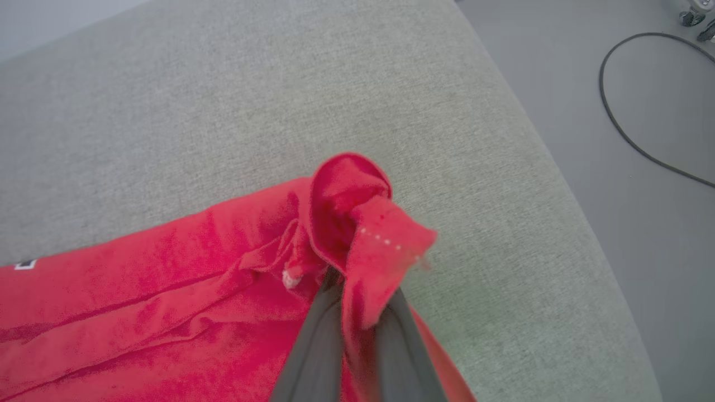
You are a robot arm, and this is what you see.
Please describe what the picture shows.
A gripper is holding a bunched-up part of a red fabric item that lies on a grey, fabric-textured surface, with a dark cable visible in the upper right.
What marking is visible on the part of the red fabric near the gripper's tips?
A row of small, pale dots.
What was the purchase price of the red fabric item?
The photo cannot show its price.
Which one is less deep in the scene, the garment located at <168, 301> or the surface at <461, 180>?
garment located at <168, 301>
